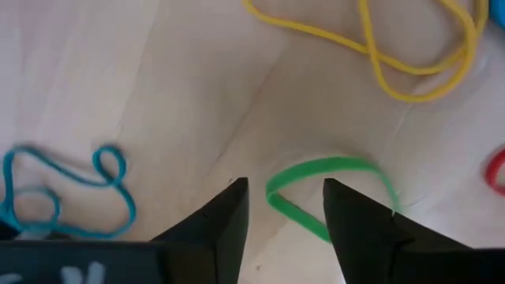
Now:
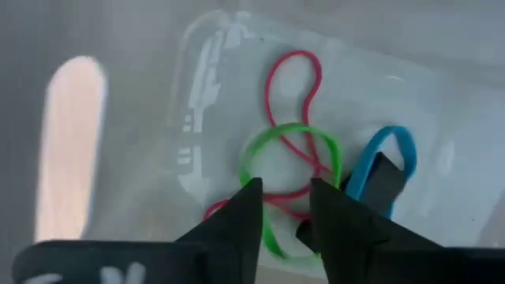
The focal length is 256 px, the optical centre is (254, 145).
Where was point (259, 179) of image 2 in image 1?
on the gripper
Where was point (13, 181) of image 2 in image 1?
out of view
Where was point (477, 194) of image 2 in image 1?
out of view
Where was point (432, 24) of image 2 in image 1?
out of view
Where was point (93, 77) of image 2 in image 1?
out of view
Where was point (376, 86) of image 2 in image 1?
out of view
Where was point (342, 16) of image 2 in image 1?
out of view
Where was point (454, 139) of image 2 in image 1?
out of view
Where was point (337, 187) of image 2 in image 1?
on the gripper
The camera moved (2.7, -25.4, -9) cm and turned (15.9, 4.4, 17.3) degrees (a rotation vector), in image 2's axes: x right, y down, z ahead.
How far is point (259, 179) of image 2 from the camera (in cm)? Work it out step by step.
In image 1: it moves with the camera, so can't triangulate
Depth ≈ 10.3 cm
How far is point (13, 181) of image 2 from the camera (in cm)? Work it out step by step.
In image 1: out of view, so can't triangulate
Depth ≈ 12.8 cm
